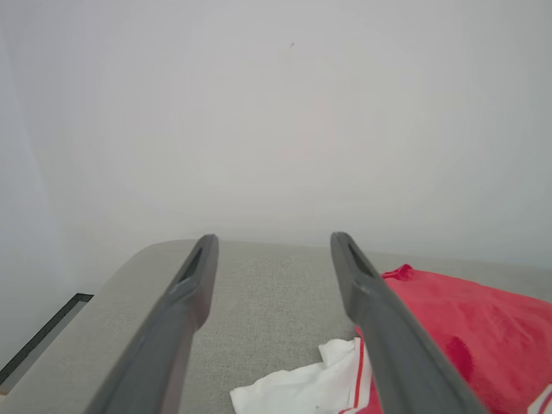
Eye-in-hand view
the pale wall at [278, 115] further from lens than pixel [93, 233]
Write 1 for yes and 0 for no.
0
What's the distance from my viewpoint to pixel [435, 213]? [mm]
618 millimetres
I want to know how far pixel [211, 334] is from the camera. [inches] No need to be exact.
13 inches
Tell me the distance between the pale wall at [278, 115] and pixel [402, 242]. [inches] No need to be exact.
16 inches
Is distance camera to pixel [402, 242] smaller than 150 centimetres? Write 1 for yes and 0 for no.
1
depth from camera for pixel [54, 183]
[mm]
612 millimetres
